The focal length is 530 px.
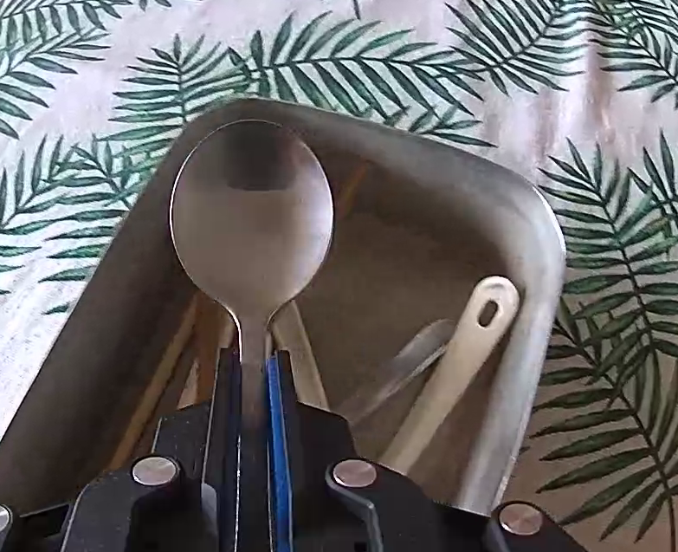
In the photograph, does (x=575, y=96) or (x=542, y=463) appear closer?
(x=542, y=463)

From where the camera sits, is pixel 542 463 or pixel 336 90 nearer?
pixel 542 463

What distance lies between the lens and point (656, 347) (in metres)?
0.19

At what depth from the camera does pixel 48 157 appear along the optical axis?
222 mm

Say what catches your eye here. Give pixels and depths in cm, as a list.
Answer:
- large steel spoon (252,216): 13.6 cm
- white ladle (464,346): 17.5 cm
- steel tray (533,259): 15.8 cm

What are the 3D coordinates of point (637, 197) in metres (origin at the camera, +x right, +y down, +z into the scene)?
(0.138, -0.032, 0.215)

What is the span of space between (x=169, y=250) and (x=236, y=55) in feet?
0.43

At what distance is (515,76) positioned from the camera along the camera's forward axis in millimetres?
243

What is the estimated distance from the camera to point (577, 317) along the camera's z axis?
19.2 cm

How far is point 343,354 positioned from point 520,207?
7.7 centimetres

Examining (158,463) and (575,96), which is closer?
(158,463)

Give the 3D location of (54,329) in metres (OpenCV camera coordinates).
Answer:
(-0.110, 0.023, 0.187)

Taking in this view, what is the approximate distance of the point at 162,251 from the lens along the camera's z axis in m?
0.17

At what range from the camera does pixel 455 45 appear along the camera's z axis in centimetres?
25.2

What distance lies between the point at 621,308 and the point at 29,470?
8.49 inches

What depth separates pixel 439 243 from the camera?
7.46 inches

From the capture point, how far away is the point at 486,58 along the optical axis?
248 millimetres

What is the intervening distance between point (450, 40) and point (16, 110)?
23.3 centimetres
